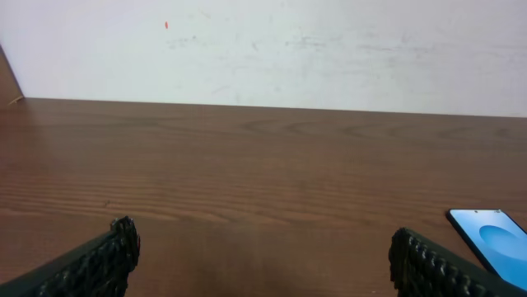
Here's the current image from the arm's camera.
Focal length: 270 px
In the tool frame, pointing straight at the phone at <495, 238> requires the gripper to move down.
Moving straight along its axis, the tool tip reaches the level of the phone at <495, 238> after 158 mm.
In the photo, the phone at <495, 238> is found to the right of the gripper.
